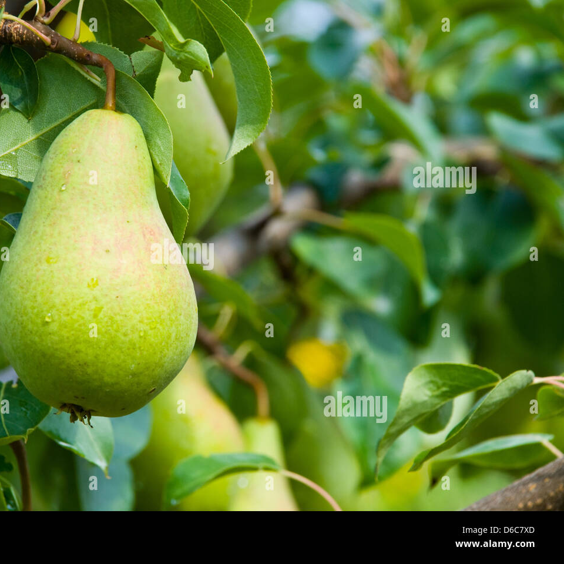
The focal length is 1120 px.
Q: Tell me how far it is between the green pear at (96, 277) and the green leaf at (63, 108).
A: 82 millimeters
